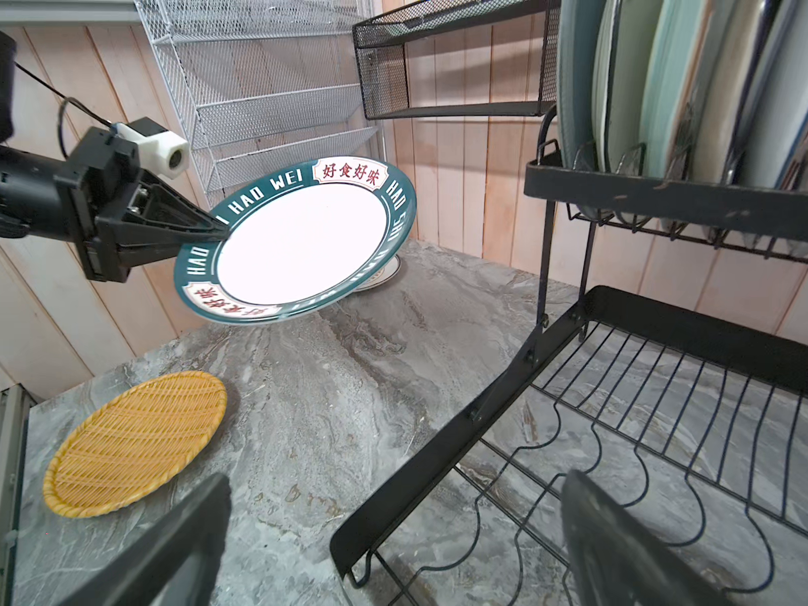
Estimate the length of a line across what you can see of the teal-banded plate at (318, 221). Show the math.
Physical size ≈ 20.1 cm
Opposite edges: (175, 285), (415, 197)
Apparent size = √((415 − 175)² + (285 − 197)²) = 256 px
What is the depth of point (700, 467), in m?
0.294
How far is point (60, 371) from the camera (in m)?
0.549
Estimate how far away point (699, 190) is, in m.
0.153
